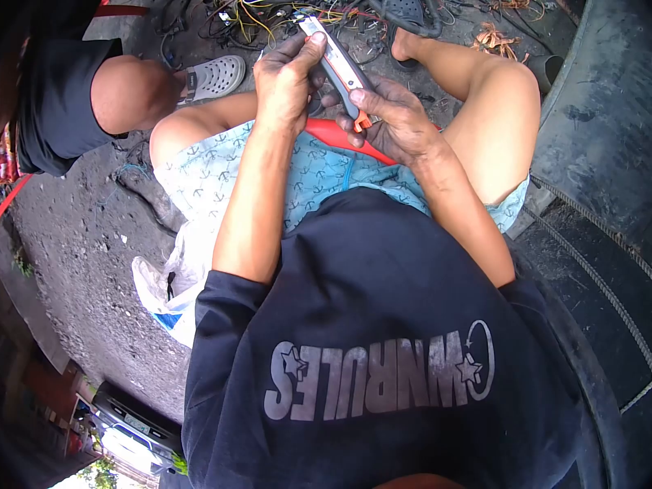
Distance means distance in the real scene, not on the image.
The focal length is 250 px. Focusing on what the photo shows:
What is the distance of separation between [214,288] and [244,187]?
119mm

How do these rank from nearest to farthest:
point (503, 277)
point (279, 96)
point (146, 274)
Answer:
point (279, 96) → point (503, 277) → point (146, 274)

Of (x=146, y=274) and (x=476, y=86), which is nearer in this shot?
(x=476, y=86)

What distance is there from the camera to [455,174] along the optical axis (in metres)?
0.240

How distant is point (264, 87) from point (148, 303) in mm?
827

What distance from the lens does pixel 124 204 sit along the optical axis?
35.06 inches

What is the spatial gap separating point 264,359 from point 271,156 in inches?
7.63

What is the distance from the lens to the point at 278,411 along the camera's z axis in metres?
0.177

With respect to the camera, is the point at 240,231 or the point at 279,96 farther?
the point at 240,231

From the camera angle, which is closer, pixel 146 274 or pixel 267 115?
pixel 267 115

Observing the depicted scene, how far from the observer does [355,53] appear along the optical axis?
0.574 meters

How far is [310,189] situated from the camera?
334mm

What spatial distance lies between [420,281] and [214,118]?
0.350 metres

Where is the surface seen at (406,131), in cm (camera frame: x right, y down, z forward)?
(7.5, -10.8, 21.2)

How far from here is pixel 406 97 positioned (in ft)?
0.695

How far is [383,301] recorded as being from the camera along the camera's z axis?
250mm

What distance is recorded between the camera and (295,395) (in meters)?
0.192

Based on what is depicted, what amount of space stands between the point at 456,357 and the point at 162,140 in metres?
0.409

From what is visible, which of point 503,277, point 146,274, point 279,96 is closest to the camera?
point 279,96

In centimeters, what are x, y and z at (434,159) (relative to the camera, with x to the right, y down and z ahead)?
(11.4, -9.0, 23.8)

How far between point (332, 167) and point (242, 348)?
26.5 centimetres

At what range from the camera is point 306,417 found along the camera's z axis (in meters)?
0.180

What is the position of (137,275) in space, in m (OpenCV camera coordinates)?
(-0.673, 0.106, 0.698)
